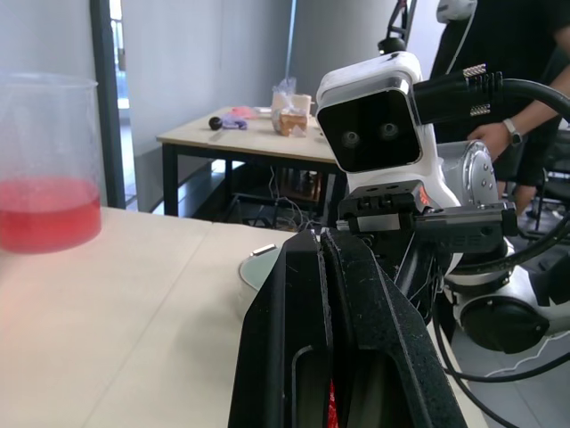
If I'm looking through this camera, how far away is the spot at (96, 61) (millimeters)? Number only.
938

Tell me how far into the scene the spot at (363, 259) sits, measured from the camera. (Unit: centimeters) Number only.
7.5

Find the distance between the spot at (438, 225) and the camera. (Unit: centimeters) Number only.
14.1

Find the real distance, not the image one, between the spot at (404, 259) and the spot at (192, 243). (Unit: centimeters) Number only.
54.9

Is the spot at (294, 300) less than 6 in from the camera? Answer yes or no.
yes

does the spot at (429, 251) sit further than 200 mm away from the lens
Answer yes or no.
no

